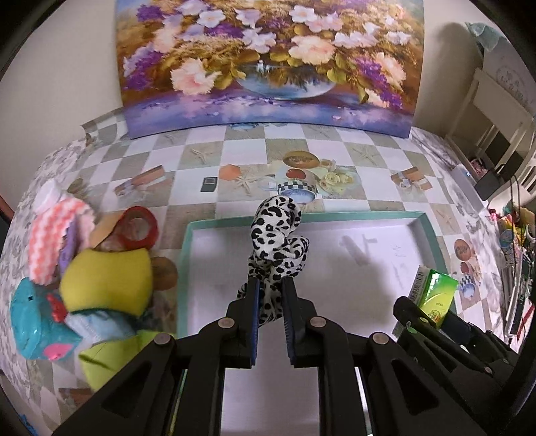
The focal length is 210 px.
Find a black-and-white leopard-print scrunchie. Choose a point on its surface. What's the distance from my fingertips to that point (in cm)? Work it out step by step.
Where the fingertips would meet: at (266, 284), depth ≈ 13.1 cm
Black-and-white leopard-print scrunchie: at (278, 256), depth ≈ 12.3 cm
Forward = object depth − fingertip depth = 12.3 − 13.1 = -0.8 cm
Right of the fingertips ≈ 0.7 cm
Down from the fingertips ≈ -1.9 cm
Distance = √(forward² + right² + down²) = √((-0.8)² + 0.7² + (-1.9)²) = 2.2 cm
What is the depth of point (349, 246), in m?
0.222
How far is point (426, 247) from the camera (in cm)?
21.3
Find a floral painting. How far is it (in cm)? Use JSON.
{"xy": [196, 62], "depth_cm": 24.5}
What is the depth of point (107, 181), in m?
0.271
